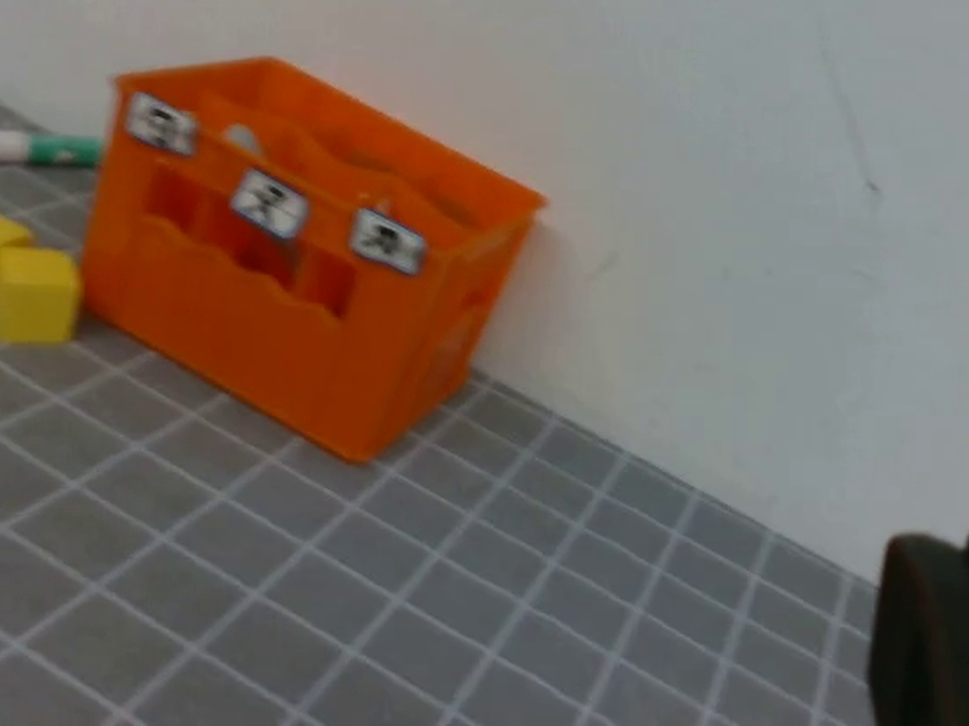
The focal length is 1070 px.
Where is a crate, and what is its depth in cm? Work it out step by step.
Pixel: (318, 263)
Opposite edges: (106, 151), (475, 343)
Size in pixels = sqrt((475 - 106)^2 + (343 - 151)^2) = 416 px
Actual size ≈ 21.9 cm
Distance from the camera = focal length * actual size / size in pixels = 1070 * 21.9 / 416 = 56.3 cm
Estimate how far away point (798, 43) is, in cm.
55.2
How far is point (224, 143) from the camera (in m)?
0.523
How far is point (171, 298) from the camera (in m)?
0.564
